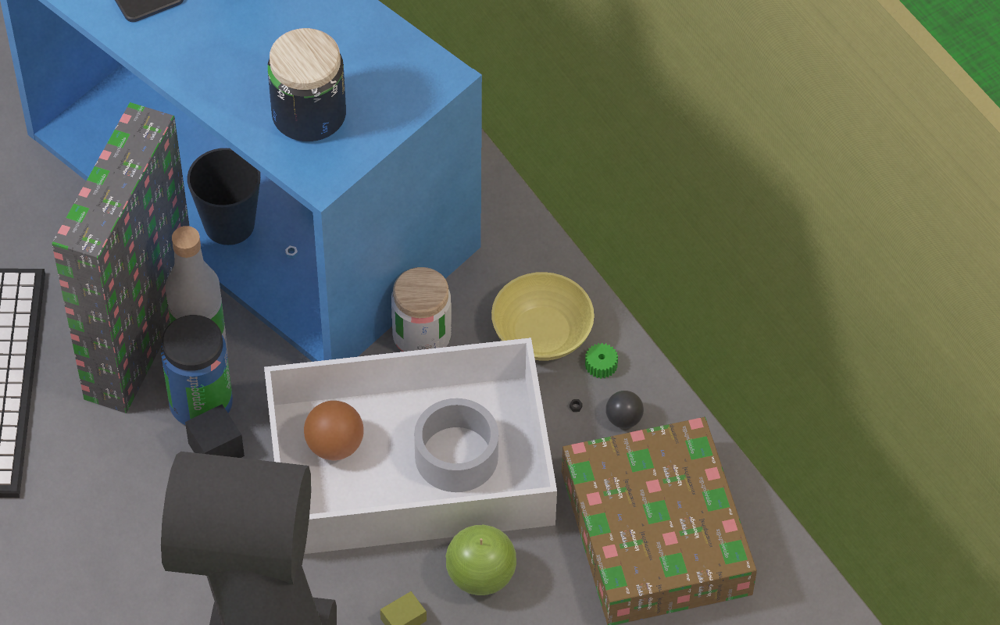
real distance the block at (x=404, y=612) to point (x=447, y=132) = 0.5 m
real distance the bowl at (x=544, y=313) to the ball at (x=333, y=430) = 0.3 m
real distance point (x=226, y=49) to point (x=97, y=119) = 0.4 m
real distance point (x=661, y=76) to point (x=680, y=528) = 0.8 m
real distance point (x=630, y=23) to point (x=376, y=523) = 0.9 m
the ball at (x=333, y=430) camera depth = 3.2 m
